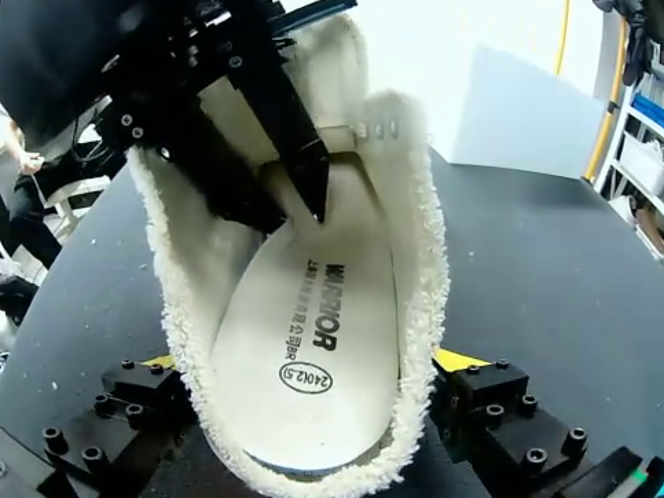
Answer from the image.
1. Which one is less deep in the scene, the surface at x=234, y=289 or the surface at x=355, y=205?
surface at x=234, y=289
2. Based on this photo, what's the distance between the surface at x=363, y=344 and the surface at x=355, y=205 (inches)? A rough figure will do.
3
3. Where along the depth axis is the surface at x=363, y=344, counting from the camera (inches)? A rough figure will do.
4
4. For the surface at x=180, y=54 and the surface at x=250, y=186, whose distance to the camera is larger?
surface at x=250, y=186
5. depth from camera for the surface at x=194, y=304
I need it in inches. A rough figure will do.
4
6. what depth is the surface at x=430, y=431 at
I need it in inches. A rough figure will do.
4
